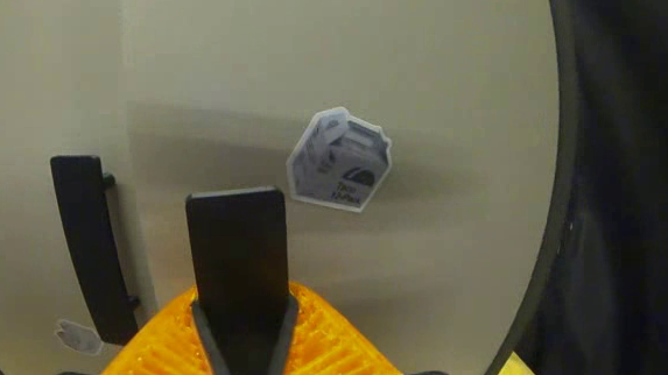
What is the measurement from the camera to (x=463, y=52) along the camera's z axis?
0.189 metres

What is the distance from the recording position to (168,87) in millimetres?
158

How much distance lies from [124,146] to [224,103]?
0.073 m

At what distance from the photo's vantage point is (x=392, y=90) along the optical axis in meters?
0.185

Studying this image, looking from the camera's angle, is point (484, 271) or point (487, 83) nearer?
point (487, 83)

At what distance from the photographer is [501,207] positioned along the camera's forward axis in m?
0.225

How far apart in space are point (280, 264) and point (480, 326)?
209 mm

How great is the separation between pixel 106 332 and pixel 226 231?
0.146 metres

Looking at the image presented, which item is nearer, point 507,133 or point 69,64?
point 69,64

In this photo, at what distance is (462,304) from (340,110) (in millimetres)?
177

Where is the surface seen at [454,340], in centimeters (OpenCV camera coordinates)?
(9.7, 13.5, 25.9)

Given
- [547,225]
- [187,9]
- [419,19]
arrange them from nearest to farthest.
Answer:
[187,9] → [419,19] → [547,225]

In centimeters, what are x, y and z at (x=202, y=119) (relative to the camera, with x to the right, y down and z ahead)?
(-6.2, -3.6, 16.6)

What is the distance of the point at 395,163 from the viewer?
0.198m

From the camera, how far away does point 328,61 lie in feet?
0.566

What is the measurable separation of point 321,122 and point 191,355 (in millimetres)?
131

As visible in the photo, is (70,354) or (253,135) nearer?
(253,135)

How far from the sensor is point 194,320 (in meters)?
0.116

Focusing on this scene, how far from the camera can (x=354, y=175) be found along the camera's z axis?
194mm

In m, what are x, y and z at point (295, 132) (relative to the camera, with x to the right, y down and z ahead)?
(-0.018, -0.030, 0.179)

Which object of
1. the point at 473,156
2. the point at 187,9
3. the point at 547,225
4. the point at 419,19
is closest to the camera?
the point at 187,9

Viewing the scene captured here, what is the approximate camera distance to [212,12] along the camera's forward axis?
0.152 metres

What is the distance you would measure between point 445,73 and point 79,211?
21.2cm
